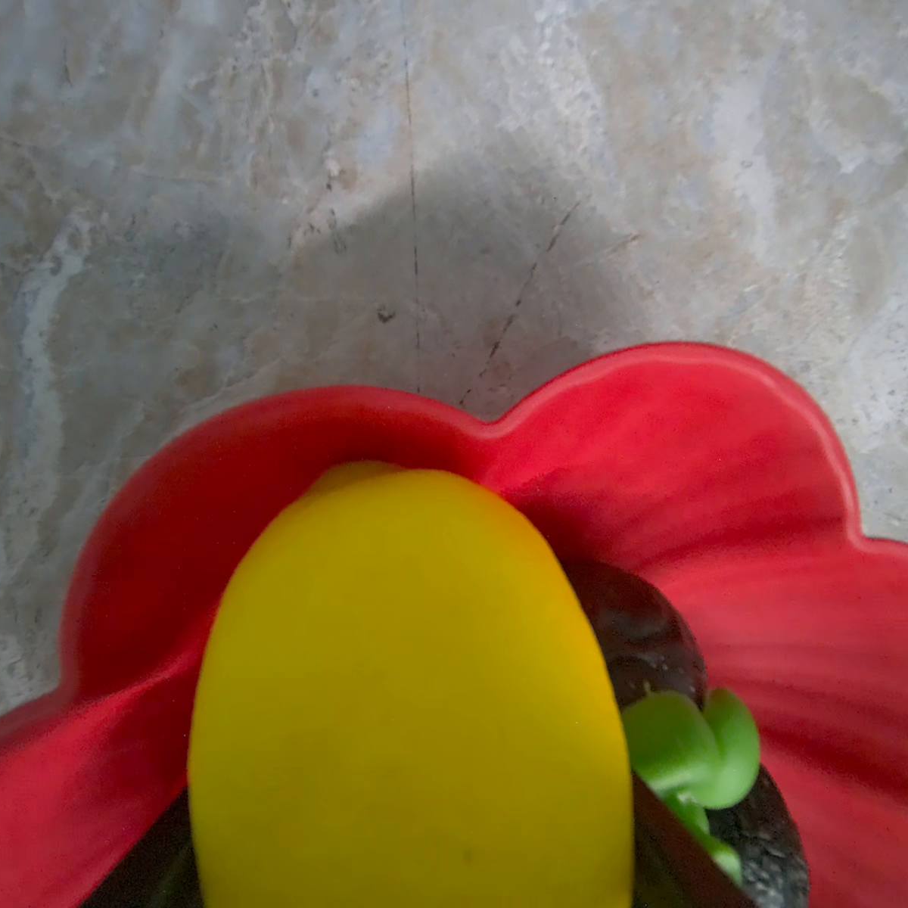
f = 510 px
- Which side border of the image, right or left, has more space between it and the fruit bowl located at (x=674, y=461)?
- left
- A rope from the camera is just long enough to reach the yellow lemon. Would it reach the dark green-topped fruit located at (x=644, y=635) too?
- no
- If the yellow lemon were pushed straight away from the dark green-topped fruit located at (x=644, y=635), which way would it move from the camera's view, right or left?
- left
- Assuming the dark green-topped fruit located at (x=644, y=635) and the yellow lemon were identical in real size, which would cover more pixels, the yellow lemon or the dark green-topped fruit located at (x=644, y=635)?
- the yellow lemon
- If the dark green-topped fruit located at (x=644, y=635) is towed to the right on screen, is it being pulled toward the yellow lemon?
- no
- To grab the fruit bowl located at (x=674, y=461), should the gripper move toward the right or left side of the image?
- right
